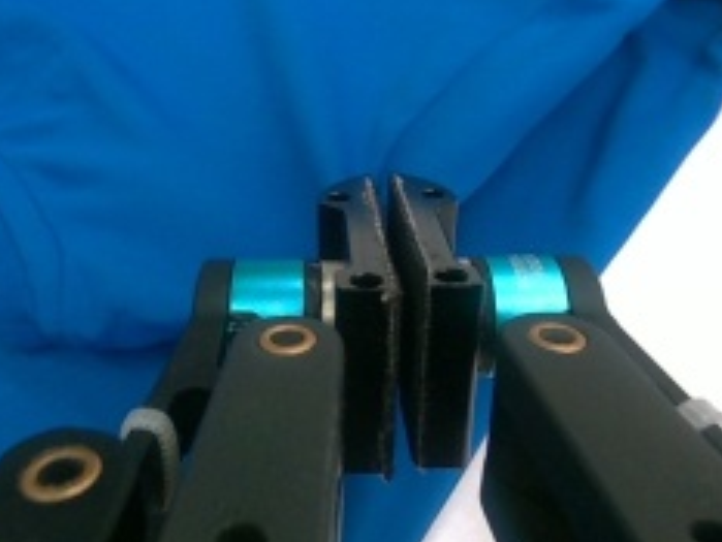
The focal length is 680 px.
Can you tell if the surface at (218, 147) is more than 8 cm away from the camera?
yes
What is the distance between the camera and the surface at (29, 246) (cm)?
14.5 cm
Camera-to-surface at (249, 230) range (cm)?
14.9 cm
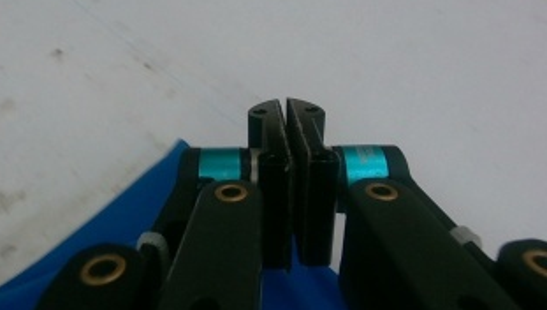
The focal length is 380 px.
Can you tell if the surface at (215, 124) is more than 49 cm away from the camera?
no
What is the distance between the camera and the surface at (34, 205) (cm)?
20.8 cm
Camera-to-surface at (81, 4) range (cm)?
29.1 cm
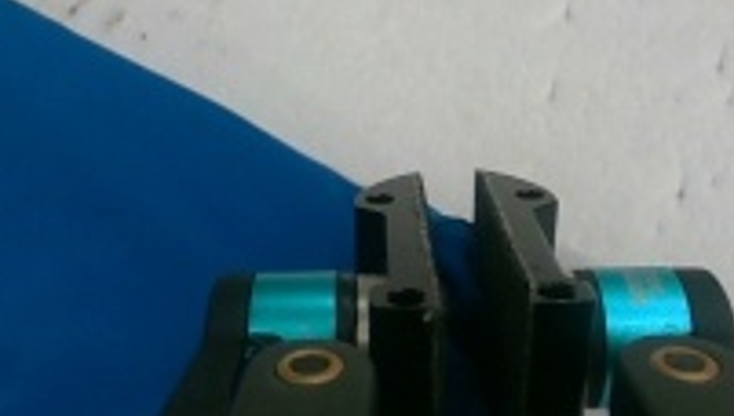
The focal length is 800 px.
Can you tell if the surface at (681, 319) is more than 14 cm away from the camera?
no
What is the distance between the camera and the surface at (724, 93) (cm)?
13.3 cm
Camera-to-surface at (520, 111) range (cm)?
13.8 cm
